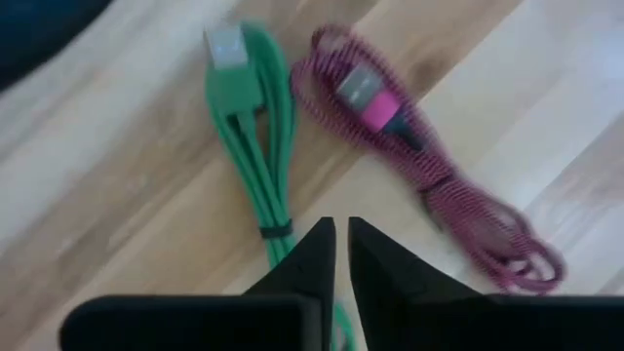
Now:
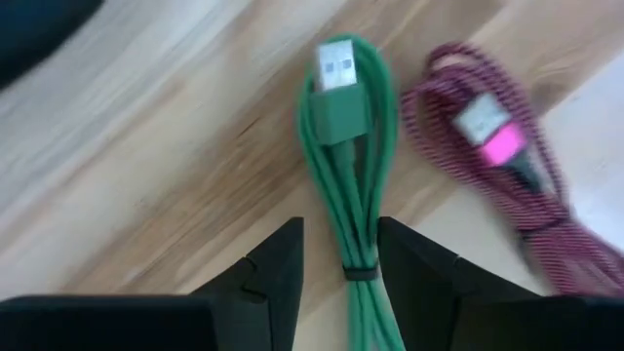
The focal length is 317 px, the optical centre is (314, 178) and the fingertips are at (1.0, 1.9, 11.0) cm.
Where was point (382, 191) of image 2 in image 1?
[285, 157]
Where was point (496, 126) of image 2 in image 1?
[372, 95]
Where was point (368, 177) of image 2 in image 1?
[272, 145]
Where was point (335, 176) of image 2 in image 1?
[244, 145]
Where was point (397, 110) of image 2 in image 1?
[290, 85]
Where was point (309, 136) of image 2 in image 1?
[216, 110]
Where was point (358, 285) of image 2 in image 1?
[272, 242]
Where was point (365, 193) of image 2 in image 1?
[271, 160]
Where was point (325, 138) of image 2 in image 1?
[225, 110]
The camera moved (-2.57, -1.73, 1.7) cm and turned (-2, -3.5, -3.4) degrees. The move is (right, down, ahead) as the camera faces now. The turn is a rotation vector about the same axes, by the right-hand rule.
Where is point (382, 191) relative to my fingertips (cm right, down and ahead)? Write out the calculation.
Same point in image 1: (285, 157)
Lens distortion: small
Corrected for the turn = (285, 157) rotated by (2, 3.5, 3.4) degrees = (306, 145)
Parallax in x = 306 - 382 = -76 px
Pixels from centre = 306 - 314 = -8 px
Depth = (focal length · move right - pixels from centre · move ahead) / parallax = (317 · (-2.57) - (-8) · 1.7) / (-76) = (-814.69 - (-13.6)) / (-76) = -801.09 / (-76) = 10.5 cm
Right of the camera = (x - centre x) · depth / focal length = (382 - 314) · 10.5 / 317 = 2.3 cm
Down from the camera = (y - centre y) · depth / focal length = (191 - 178) · 10.5 / 317 = 0.4 cm
From the fingertips = (right, down, depth) - fingertips = (2.3, 0.4, 10.5) - (1.0, 1.9, 11.0) = (1.3, -1.5, -0.5) cm
Between the fingers? maybe
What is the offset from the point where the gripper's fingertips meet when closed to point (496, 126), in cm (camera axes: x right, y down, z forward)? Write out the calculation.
Same point in image 1: (372, 95)
Lens distortion: small
Corrected for the turn = (372, 95) rotated by (2, 3.5, 3.4) degrees = (398, 86)
Parallax in x = 398 - 496 = -98 px
Pixels from centre = 398 - 314 = 84 px
Depth = (focal length · move right - pixels from centre · move ahead) / parallax = (317 · (-2.57) - 84 · 1.7) / (-98) = (-814.69 - 142.8) / (-98) = -957.49 / (-98) = 9.8 cm
Right of the camera = (x - centre x) · depth / focal length = (496 - 314) · 9.8 / 317 = 5.6 cm
Down from the camera = (y - centre y) · depth / focal length = (126 - 178) · 9.8 / 317 = -1.6 cm
From the fingertips = (right, down, depth) - fingertips = (5.6, -1.6, 9.8) - (1.0, 1.9, 11.0) = (4.6, -3.5, -1.2) cm
Between the fingers? no
